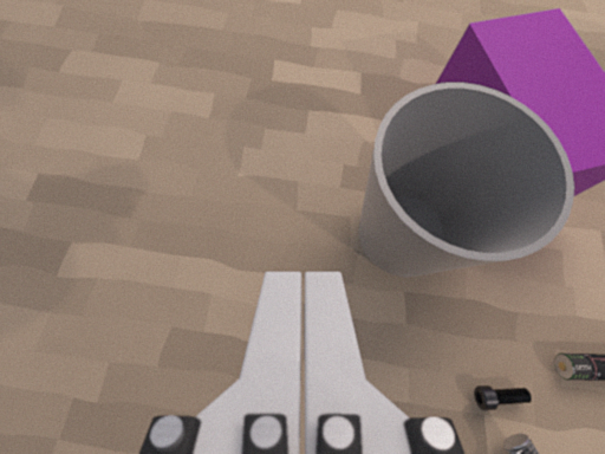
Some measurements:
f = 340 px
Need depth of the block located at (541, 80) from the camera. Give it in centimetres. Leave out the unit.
18.2
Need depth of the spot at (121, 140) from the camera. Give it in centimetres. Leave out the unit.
23.9
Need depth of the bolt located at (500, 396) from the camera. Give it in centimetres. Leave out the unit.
18.6
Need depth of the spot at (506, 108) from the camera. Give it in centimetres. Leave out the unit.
15.5
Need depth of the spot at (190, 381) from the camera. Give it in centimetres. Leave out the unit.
19.0
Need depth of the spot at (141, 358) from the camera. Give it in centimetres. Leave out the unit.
19.2
